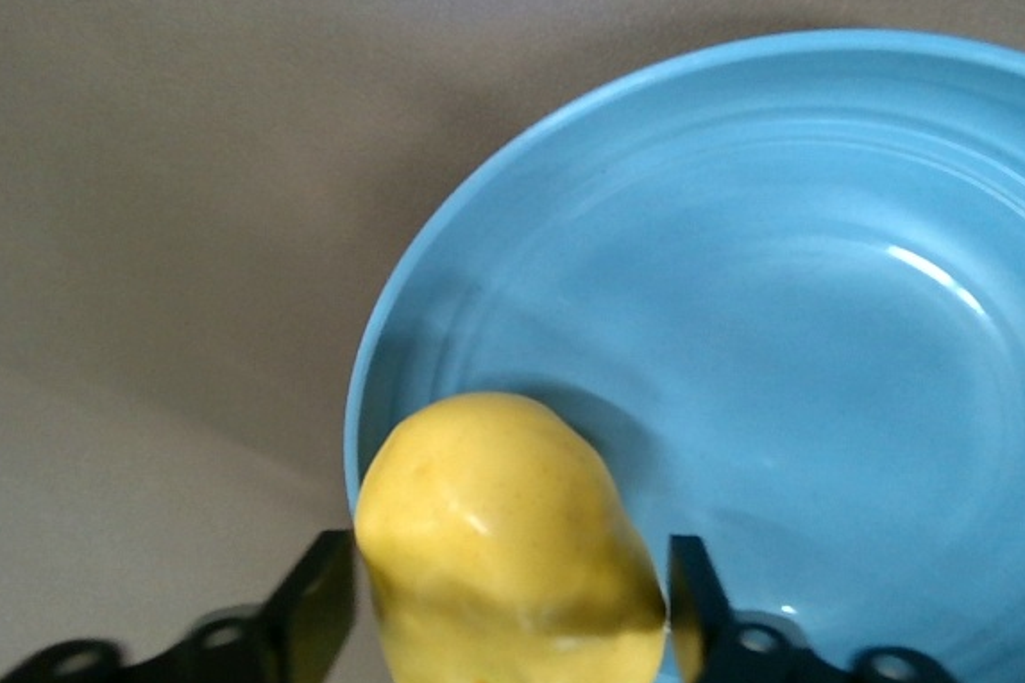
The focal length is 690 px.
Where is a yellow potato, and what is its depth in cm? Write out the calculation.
Location: (517, 603)
Endpoints: (374, 604), (640, 541)
Size in pixels = √((640 - 374)² + (604 - 541)²) = 273 px
Real size ≈ 5.6 cm
Distance from the camera = focal length · real size / size in pixels = 690 · 5.6 / 273 = 14.2 cm
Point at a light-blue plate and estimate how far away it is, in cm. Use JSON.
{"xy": [809, 270], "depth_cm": 15.2}
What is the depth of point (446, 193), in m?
0.16
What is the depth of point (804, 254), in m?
0.15
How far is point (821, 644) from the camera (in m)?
0.18
